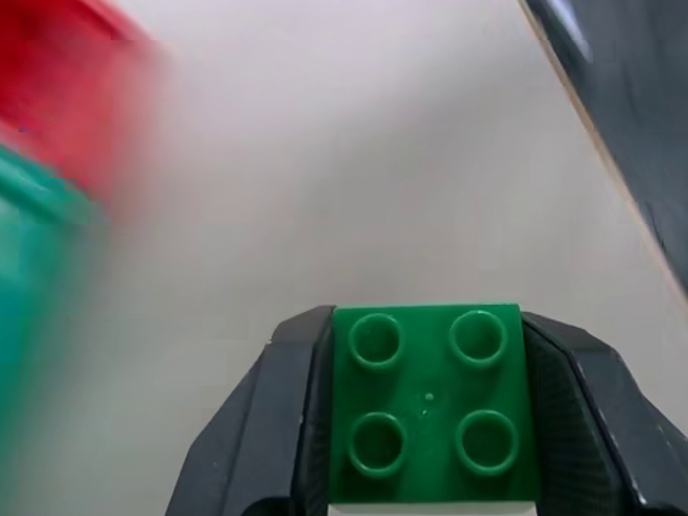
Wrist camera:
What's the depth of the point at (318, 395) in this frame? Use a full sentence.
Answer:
From the viewpoint of this photo, the point at (318, 395) is 7.1 cm away.
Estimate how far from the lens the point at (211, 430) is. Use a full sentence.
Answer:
The camera sees the point at (211, 430) at a depth of 6.4 cm.
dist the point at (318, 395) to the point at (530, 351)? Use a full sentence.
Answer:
The distance of the point at (318, 395) from the point at (530, 351) is about 3.4 cm.
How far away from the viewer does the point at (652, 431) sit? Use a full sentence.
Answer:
The point at (652, 431) is at a depth of 5.9 cm.
